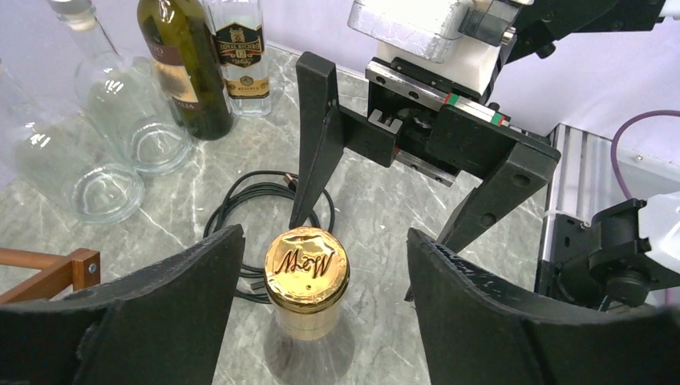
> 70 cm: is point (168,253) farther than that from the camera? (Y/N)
N
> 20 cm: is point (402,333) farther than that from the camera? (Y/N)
Y
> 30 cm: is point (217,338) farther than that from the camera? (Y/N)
N
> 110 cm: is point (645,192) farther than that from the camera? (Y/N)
N
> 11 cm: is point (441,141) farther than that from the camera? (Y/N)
Y
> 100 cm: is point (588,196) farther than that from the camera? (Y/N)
N
